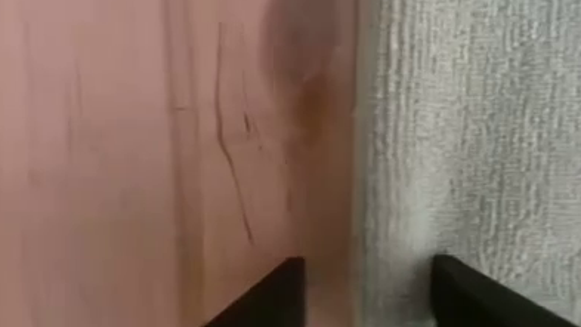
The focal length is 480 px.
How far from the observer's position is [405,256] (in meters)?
0.103

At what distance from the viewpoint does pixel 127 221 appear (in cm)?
10.8

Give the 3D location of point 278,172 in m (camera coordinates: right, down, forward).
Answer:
(-0.002, 0.002, 0.107)

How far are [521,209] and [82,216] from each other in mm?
98

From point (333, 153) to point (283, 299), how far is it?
0.124ft

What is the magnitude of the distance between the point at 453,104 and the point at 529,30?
0.078 ft

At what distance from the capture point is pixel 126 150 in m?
0.108

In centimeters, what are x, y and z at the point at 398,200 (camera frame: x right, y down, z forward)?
(2.3, 0.8, 10.2)

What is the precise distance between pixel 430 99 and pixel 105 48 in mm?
70

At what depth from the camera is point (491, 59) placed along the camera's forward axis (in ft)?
0.339

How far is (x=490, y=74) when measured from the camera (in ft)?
0.340

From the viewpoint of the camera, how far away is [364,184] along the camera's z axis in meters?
0.103

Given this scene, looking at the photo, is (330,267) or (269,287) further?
(330,267)

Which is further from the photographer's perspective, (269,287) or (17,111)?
(17,111)

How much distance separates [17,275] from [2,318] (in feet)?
0.034

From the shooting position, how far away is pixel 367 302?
0.338ft

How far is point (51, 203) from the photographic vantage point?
0.355 ft

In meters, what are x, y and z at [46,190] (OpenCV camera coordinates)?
(-0.053, 0.006, 0.108)

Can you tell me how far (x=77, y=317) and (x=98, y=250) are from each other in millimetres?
16

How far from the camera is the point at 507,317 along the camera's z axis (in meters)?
0.070
